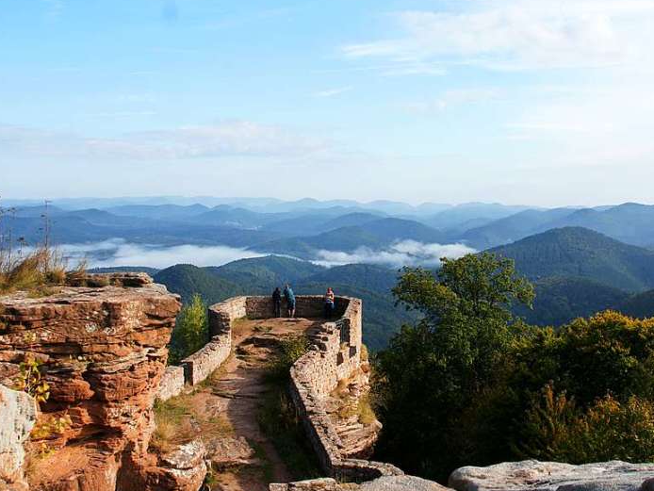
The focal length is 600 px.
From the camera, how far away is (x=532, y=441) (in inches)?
498

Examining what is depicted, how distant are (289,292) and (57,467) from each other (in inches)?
745

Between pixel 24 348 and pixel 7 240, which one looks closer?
pixel 24 348

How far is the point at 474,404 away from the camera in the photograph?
1793 cm

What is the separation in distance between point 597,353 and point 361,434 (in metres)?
6.84

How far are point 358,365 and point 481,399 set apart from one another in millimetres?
6696

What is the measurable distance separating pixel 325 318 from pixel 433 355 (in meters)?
6.64

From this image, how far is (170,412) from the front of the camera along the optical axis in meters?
14.6

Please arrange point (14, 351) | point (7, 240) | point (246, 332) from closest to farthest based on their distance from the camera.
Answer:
point (14, 351), point (7, 240), point (246, 332)

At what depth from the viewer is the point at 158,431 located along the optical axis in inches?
354

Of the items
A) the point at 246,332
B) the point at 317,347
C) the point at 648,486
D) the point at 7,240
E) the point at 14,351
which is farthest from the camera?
the point at 246,332

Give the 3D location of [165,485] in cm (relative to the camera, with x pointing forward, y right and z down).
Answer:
(803, -206, 309)

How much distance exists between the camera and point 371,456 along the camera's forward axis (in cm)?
1711

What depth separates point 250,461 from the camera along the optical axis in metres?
12.4

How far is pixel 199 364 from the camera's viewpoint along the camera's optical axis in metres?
17.0

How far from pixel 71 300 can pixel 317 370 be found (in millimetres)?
11002

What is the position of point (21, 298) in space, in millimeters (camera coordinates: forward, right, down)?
(7504, -3622, 628)

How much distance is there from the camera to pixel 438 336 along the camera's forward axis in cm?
2106

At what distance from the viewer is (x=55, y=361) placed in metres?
7.19

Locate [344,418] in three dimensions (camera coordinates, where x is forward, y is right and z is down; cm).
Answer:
(1678, 51, 478)

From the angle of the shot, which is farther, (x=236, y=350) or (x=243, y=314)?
(x=243, y=314)

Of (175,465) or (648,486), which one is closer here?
(648,486)

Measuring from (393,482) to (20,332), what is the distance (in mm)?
4837
